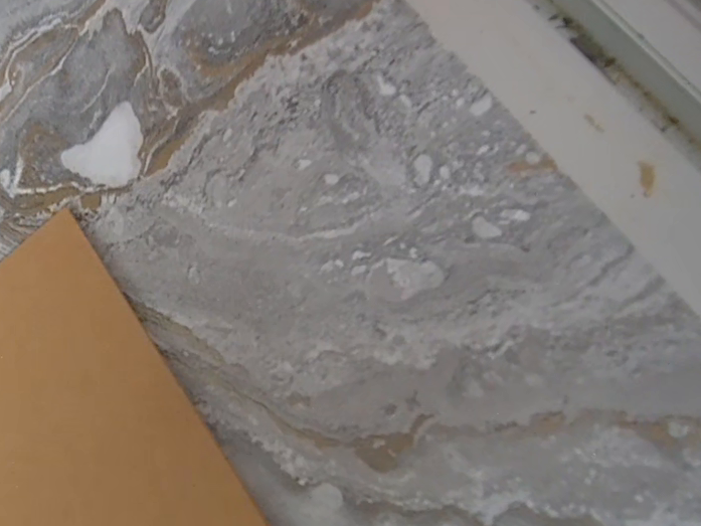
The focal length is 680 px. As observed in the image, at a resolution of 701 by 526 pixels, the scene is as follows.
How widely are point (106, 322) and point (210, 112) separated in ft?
0.17

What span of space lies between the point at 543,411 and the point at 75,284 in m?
0.10

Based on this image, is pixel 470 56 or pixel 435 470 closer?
pixel 435 470

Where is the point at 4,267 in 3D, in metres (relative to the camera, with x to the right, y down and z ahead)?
(-0.085, 0.000, 0.153)

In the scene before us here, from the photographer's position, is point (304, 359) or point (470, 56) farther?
point (470, 56)

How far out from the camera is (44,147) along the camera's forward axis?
164 millimetres

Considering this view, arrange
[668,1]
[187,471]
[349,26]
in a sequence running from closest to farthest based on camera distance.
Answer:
[187,471] → [349,26] → [668,1]

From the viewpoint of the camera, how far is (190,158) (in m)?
0.16

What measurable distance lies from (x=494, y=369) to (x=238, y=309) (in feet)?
0.17

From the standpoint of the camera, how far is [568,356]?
0.493ft

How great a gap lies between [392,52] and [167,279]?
2.67 inches

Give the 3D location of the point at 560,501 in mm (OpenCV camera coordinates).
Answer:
(37, 43, 144)

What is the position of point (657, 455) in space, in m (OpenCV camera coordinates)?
(0.053, 0.034, 0.146)

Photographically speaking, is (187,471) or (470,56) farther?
(470,56)

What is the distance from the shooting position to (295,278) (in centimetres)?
15.5

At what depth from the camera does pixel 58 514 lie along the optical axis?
0.14 m

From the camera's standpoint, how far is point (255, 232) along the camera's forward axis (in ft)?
0.52

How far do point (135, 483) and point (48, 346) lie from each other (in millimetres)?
38

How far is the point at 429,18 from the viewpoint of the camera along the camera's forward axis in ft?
0.57

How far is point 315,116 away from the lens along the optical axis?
0.16m

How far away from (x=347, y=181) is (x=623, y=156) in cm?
5.7

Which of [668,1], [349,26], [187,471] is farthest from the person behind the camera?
[668,1]

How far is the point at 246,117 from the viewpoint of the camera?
16.4 centimetres
